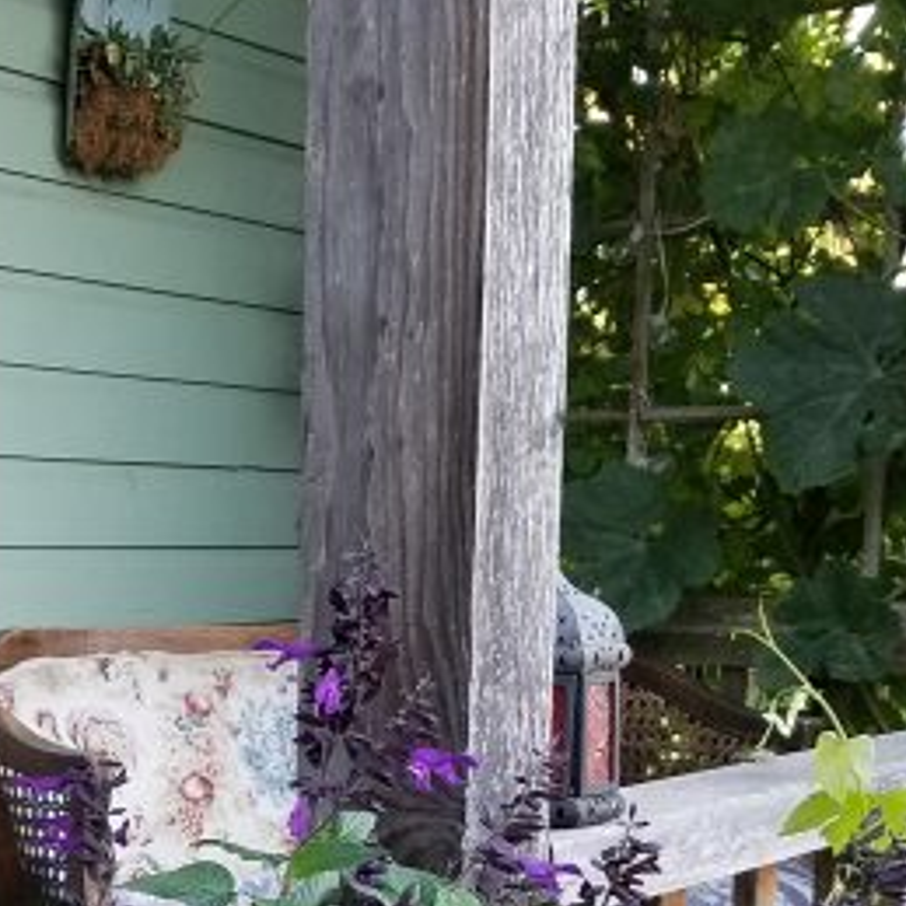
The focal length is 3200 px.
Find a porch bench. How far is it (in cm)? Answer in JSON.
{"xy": [225, 778], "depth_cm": 448.5}
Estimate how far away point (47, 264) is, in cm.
439.4
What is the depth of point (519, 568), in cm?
253.1
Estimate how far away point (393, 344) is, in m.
2.518
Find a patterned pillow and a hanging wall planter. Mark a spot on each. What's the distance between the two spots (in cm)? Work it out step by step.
Patterned pillow: pixel (173, 743), depth: about 442.3 cm
Hanging wall planter: pixel (127, 54), depth: about 436.2 cm
Offset across the image: about 93.7 cm
Depth offset = 442.3 - 436.2 = 6.1 cm
Distance = sqrt(offset across the image^2 + depth offset^2) = sqrt(93.7^2 + 6.1^2) = 93.9 cm
